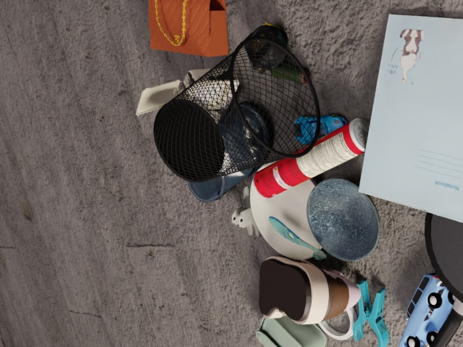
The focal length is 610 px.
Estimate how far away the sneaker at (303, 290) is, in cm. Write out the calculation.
Edges: (259, 274), (360, 298)
Physical size parallel to the image plane ≈ 18.3 cm
Size in the image = √((360 − 259)² + (298 − 274)²) = 104 px
Depth = focal length × physical size ÷ size in the image = 610 × 18.3 ÷ 104 = 107.3 cm
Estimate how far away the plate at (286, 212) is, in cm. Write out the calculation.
Edges: (307, 180), (307, 259)
Physical size parallel to the image plane ≈ 14.1 cm
Size in the image = 259 − 180 = 79 px
Depth = focal length × physical size ÷ size in the image = 610 × 14.1 ÷ 79 = 108.9 cm
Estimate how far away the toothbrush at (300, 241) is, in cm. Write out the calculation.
Edges: (268, 218), (325, 258)
Physical size parallel to the image plane ≈ 12.1 cm
Size in the image = √((325 − 268)² + (258 − 218)²) = 70 px
Depth = focal length × physical size ÷ size in the image = 610 × 12.1 ÷ 70 = 105.4 cm
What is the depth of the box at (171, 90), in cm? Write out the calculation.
Edges: (139, 99), (210, 69)
Physical size parallel to the image plane ≈ 13.5 cm
Size in the image = √((210 − 139)² + (99 − 69)²) = 77 px
Depth = focal length × physical size ÷ size in the image = 610 × 13.5 ÷ 77 = 106.9 cm
